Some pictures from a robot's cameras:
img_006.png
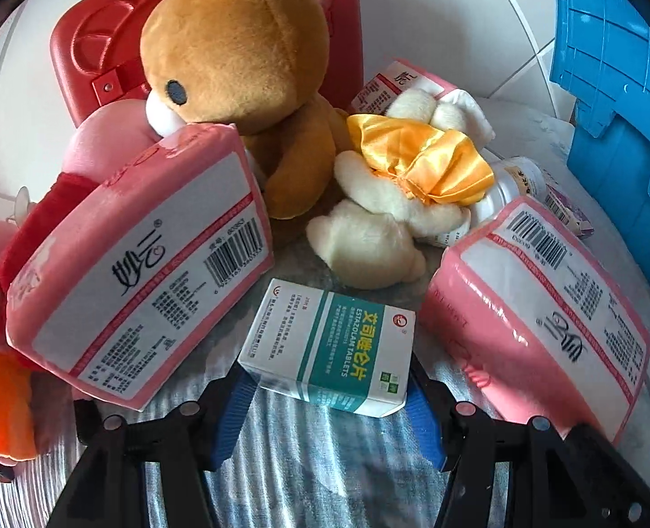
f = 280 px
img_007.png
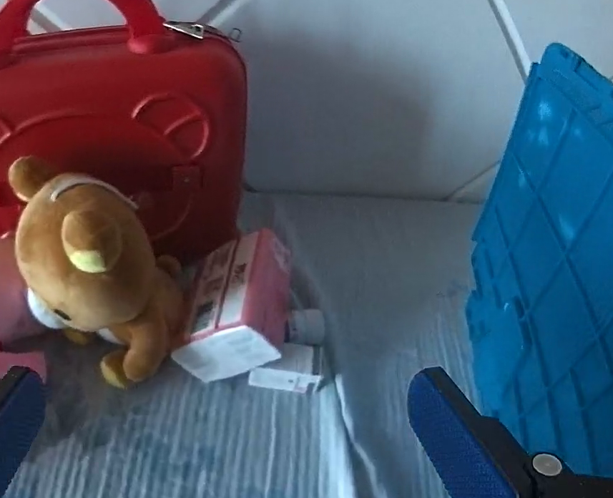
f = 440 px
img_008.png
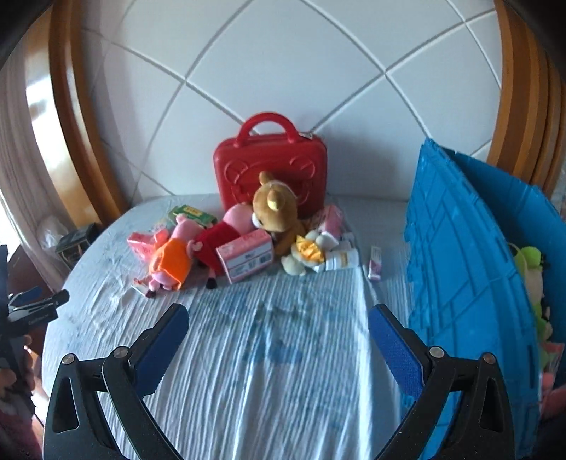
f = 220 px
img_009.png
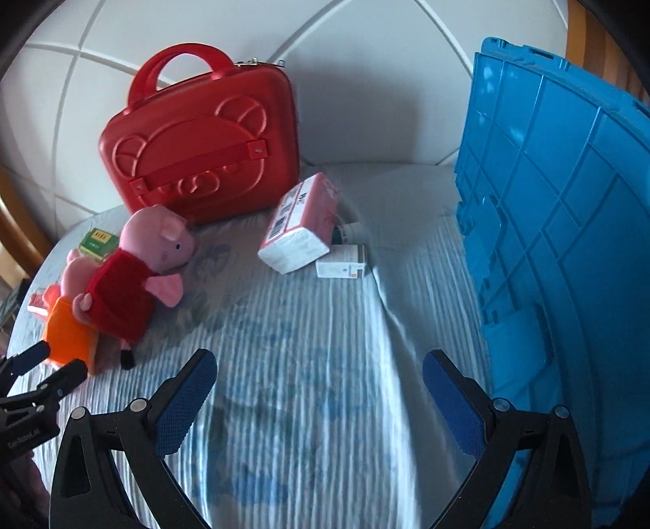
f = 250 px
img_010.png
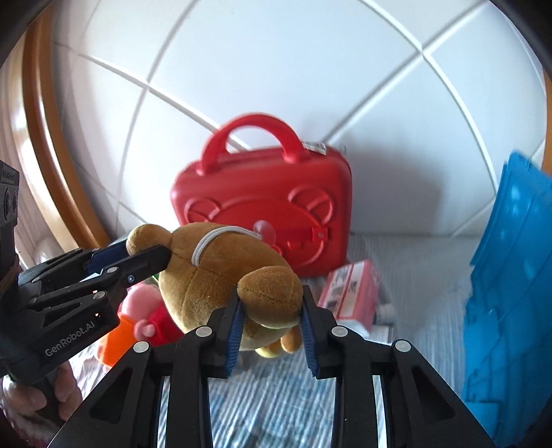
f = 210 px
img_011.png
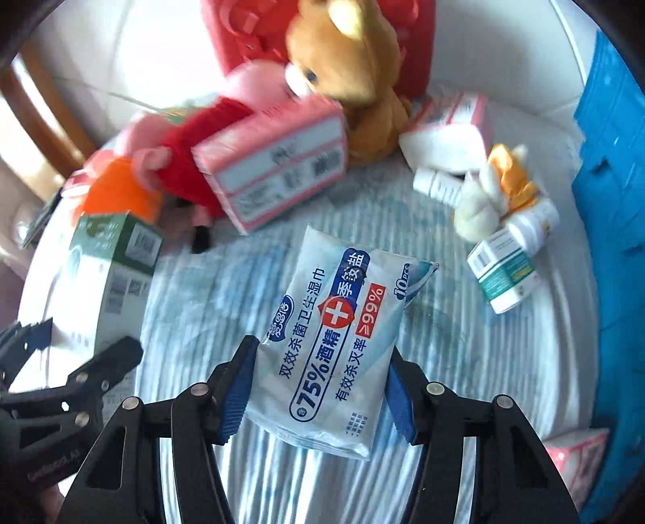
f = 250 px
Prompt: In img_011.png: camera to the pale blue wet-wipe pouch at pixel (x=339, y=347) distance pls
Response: I'd estimate 9.7 cm.

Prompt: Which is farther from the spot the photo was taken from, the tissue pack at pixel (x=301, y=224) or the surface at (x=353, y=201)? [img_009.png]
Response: It would be the surface at (x=353, y=201).

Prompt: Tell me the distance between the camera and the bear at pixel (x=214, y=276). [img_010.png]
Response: That's 12.6 cm.

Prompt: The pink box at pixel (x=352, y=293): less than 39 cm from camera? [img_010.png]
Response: yes

